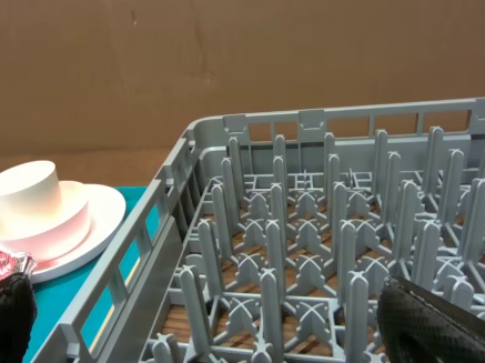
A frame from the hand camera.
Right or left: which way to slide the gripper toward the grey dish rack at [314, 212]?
right
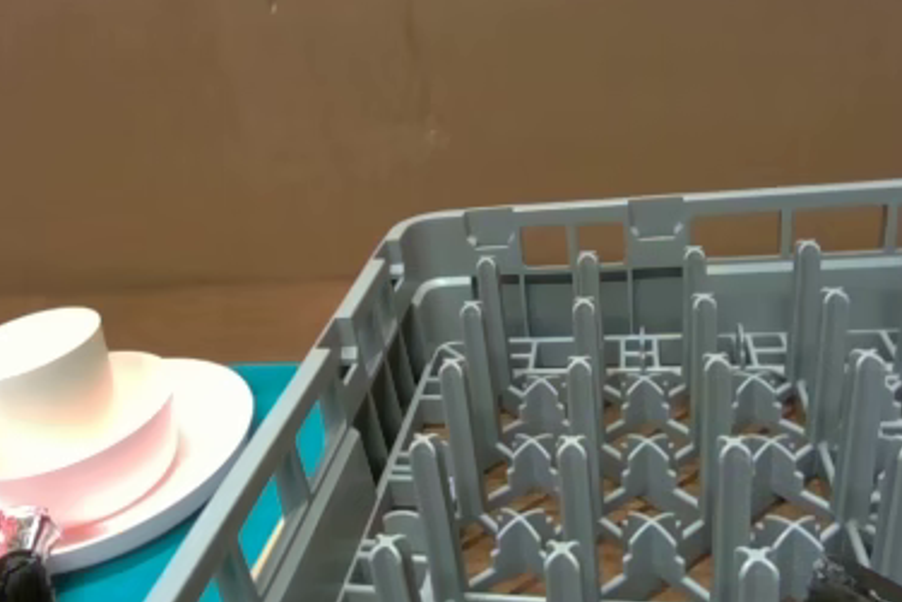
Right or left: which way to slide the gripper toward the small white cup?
left
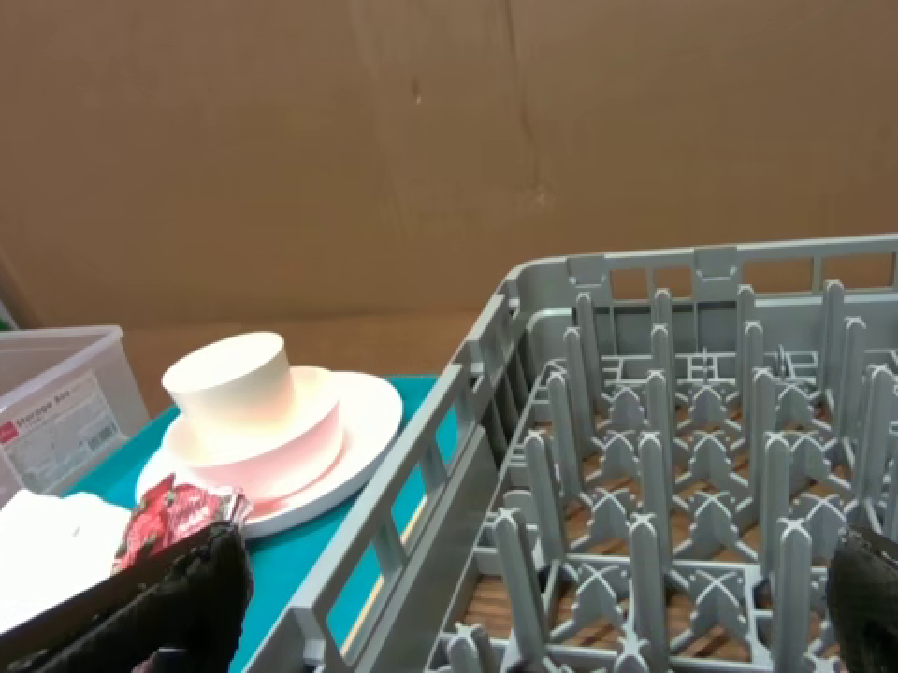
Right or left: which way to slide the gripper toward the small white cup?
left
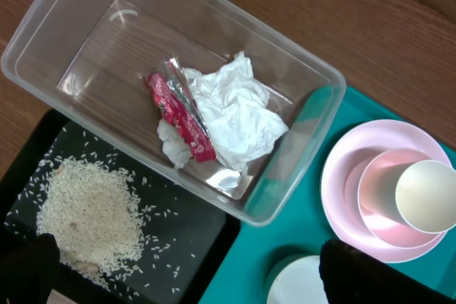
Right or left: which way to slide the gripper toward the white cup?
right
